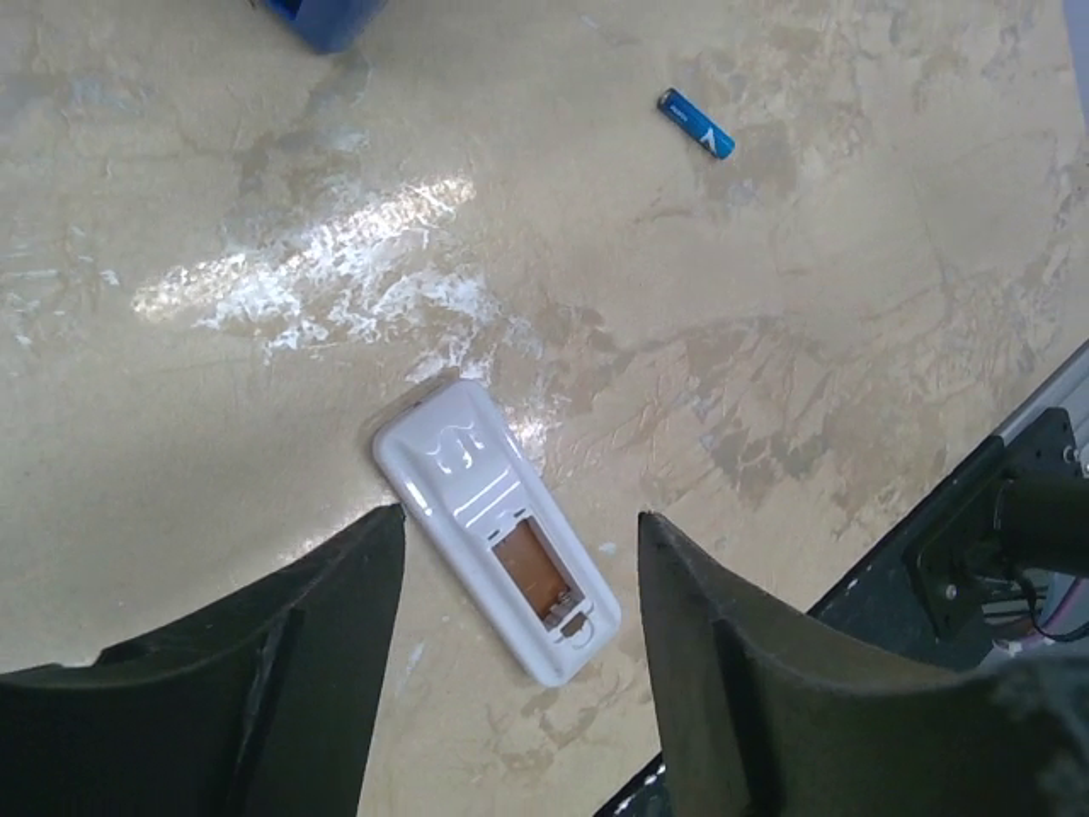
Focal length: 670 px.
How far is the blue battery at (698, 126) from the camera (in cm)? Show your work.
Physical size ≈ 4.4 cm
Edges: (662, 95), (731, 154)
Size in the image = √((731 - 662)² + (154 - 95)²) = 91 px
Depth = focal length × physical size / size in the image = 670 × 4.4 / 91 = 32.4 cm
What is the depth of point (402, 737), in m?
0.260
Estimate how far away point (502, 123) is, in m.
0.273
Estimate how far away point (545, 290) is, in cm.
28.5
